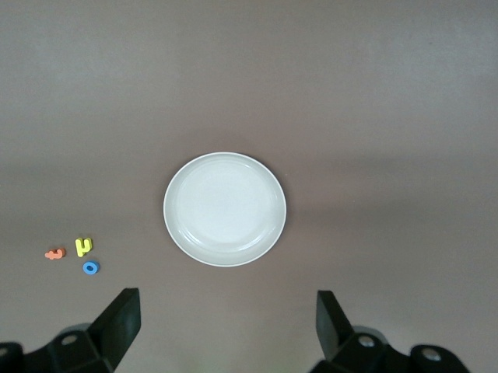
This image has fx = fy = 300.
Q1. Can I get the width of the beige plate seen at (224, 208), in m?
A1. I'd estimate 0.200 m.

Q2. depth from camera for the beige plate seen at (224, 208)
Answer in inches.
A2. The depth is 20.0 in.

